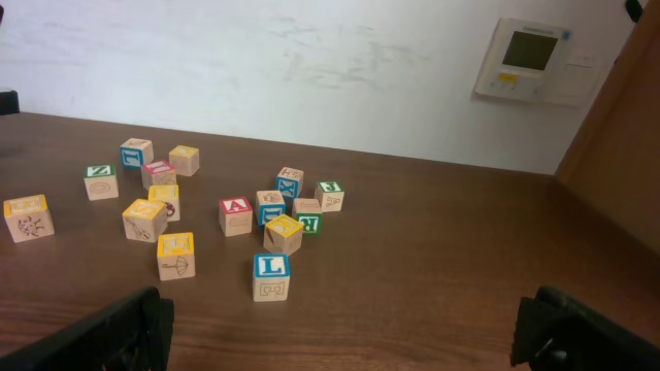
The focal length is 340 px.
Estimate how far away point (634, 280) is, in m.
0.42
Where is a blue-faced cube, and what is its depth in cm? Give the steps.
Location: (290, 176)
Opposite edges: (277, 180), (301, 185)
Apparent size = √((301 - 277)² + (185 - 180)²) = 25 px
True size ≈ 3.3 cm
Distance = focal length × true size / apparent size = 340 × 3.3 / 25 = 44.9 cm
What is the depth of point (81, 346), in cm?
6.2
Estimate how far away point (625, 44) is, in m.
0.60
